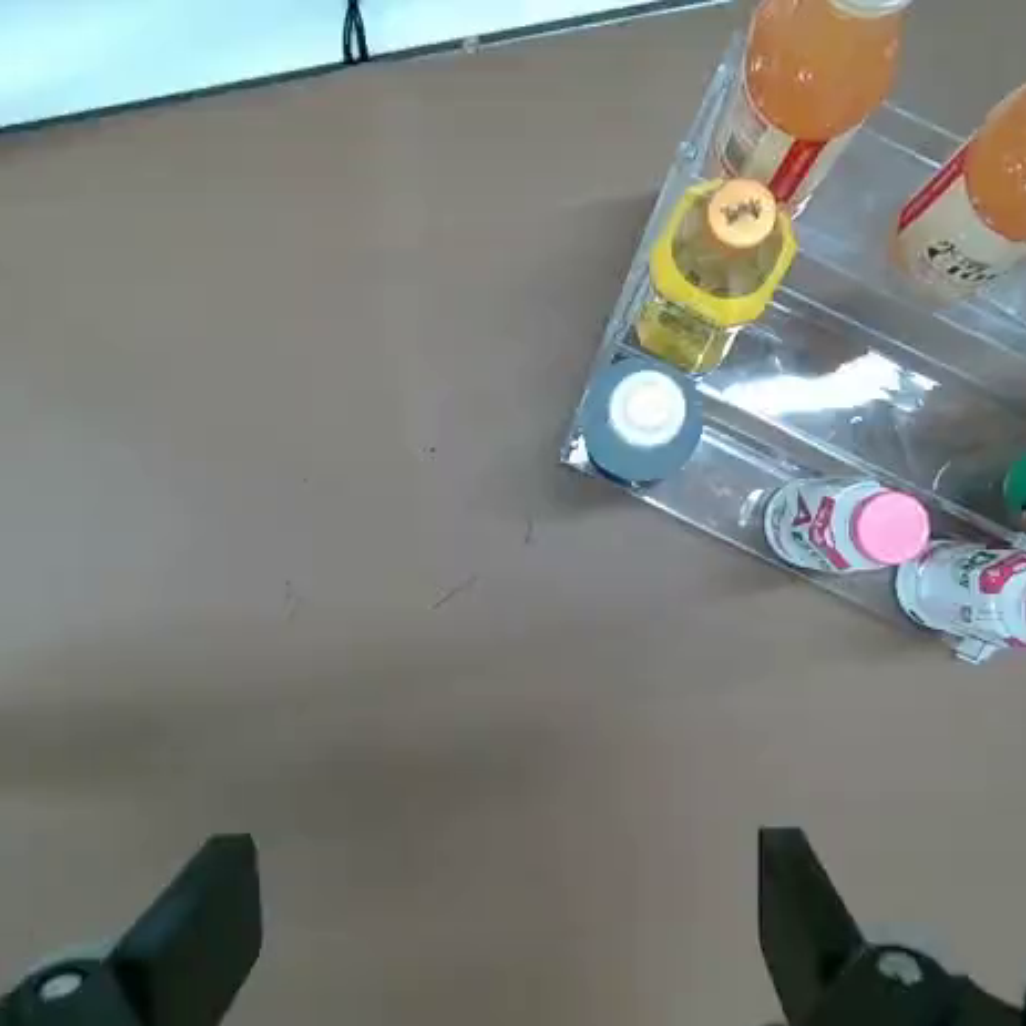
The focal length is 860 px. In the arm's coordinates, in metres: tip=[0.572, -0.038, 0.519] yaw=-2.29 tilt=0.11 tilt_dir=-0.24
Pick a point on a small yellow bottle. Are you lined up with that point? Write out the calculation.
Small yellow bottle: pixel (721, 255)
Spot straight below the gripper: (590, 595)
Gap right in the picture ≈ 0.064 m
Gap up in the picture ≈ 0.169 m
Picture right, in the arm's axes = (cos(yaw), sin(yaw)) = (cos(-2.29), sin(-2.29)) = (-0.659, -0.752)
Picture up, in the arm's axes = (-sin(yaw), cos(yaw)) = (0.752, -0.659)
Move = gap right × picture right + gap up × picture up = 0.064 × (-0.659, -0.752) + 0.169 × (0.752, -0.659) = (0.085, -0.159) m
New position = tip + move = (0.572, -0.038) + (0.085, -0.159) = (0.657, -0.197) m
Distance to move = √(0.085² + (-0.159)²) = 0.180 m
Lined up (within 0.02 m)? 0.180 ≥ 0.02, so no
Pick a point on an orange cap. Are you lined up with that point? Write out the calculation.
Orange cap: pixel (741, 204)
Spot straight below the gripper: (590, 595)
Gap right in the picture ≈ 0.071 m
Gap up in the picture ≈ 0.186 m
Picture right, in the arm's axes = (cos(yaw), sin(yaw)) = (cos(-2.29), sin(-2.29)) = (-0.659, -0.752)
Picture up, in the arm's axes = (-sin(yaw), cos(yaw)) = (0.752, -0.659)
Move = gap right × picture right + gap up × picture up = 0.071 × (-0.659, -0.752) + 0.186 × (0.752, -0.659) = (0.093, -0.176) m
New position = tip + move = (0.572, -0.038) + (0.093, -0.176) = (0.665, -0.214) m
Distance to move = √(0.093² + (-0.176)²) = 0.199 m
Lined up (within 0.02 m)? 0.199 ≥ 0.02, so no
